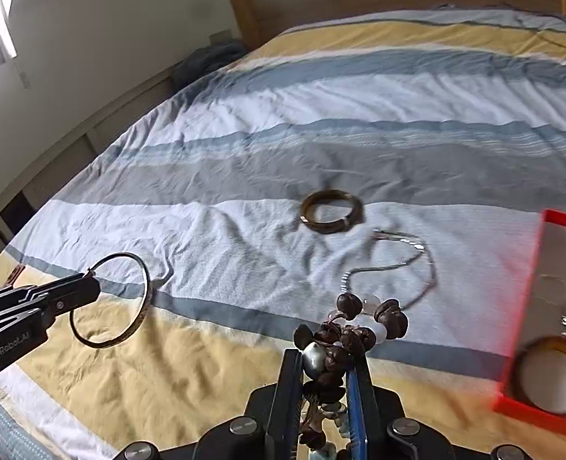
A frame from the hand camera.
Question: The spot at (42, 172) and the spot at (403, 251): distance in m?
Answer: 1.657 m.

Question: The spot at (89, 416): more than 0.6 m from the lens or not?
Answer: No.

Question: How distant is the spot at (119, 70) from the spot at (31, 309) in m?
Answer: 1.908 m.

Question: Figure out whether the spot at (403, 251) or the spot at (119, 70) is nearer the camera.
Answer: The spot at (403, 251).

